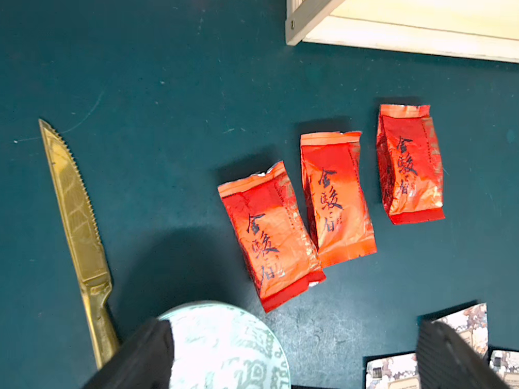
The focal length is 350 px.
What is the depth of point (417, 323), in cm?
33.1
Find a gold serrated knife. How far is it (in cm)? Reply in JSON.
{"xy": [70, 191], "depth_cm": 23.9}
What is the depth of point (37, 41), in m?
0.237
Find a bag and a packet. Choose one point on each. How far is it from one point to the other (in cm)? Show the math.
Bag: pixel (410, 165), depth ≈ 30.6 cm
Packet: pixel (259, 197), depth ≈ 26.5 cm
Difference across the image ≈ 13.1 cm
Depth difference = 30.6 - 26.5 = 4.1 cm
Distance = √(difference across the image² + depth difference²) = √(13.1² + 4.1²) = 13.7 cm
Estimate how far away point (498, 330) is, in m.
0.364
